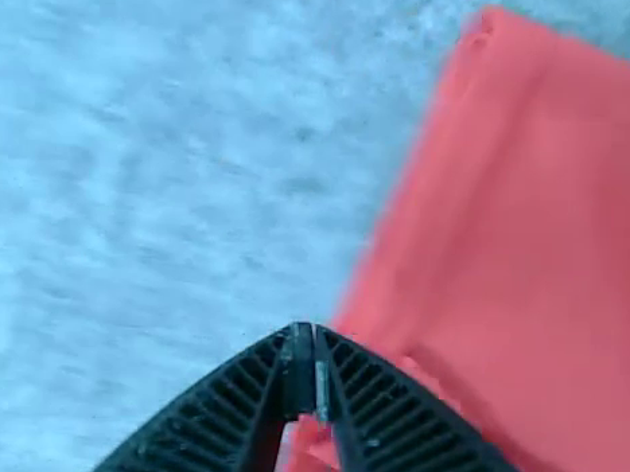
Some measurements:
(1) Range to pixel <366, 461>?
A: 33 centimeters
B: 17 centimeters
C: 9 centimeters
Solution: C
(2) At what distance from the camera does pixel <158, 100> appear?
A: 29 centimeters
B: 15 centimeters
Solution: B
(3) Pixel <529, 206>: more than 20 centimeters from the lens or not?
A: Yes
B: No
Solution: B
